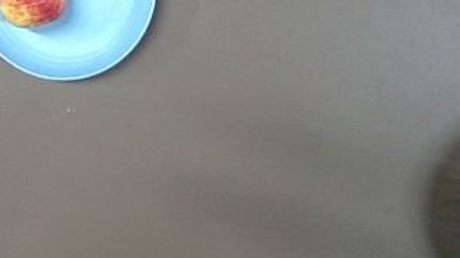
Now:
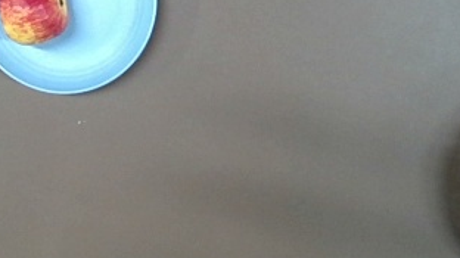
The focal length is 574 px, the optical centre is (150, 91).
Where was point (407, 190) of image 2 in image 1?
[391, 204]
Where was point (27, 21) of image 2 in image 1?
[23, 3]
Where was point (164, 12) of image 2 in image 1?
[163, 5]
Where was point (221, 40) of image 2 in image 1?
[218, 39]
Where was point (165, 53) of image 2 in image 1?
[161, 47]
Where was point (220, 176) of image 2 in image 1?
[206, 175]
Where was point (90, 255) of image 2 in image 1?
[69, 244]
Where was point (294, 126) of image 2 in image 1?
[284, 130]
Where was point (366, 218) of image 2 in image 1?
[348, 229]
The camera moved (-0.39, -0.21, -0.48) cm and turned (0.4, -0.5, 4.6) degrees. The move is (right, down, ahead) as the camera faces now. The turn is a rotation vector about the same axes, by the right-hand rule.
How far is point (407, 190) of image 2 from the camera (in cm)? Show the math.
In image 1: (391, 204)
Lens distortion: small
Without the rotation = (391, 204) rotated by (-0.4, 0.5, -4.6) degrees = (406, 189)
Disparity in x = 406 - 407 = -1 px, too small to triangulate
Depth ≈ 64.8 cm
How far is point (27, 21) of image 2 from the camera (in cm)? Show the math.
In image 1: (23, 3)
Lens distortion: small
Without the rotation = (23, 3) rotated by (-0.4, 0.5, -4.6) degrees = (22, 17)
Disparity in x = 22 - 27 = -5 px, too small to triangulate
Depth ≈ 55.7 cm
